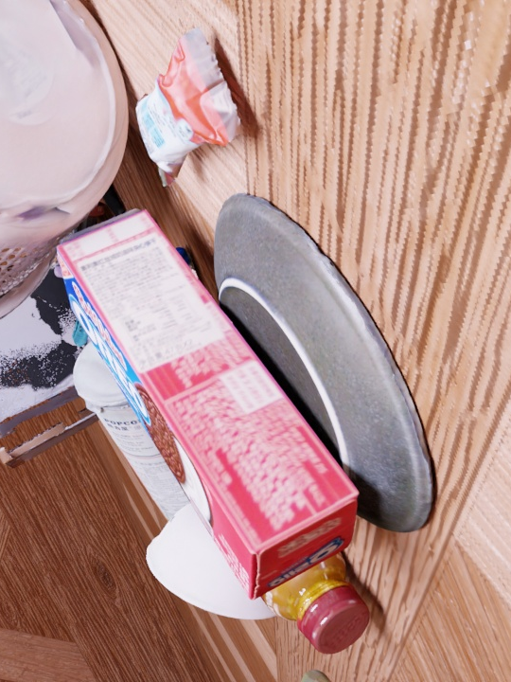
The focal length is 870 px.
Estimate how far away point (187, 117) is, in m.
0.368
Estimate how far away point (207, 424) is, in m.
0.402
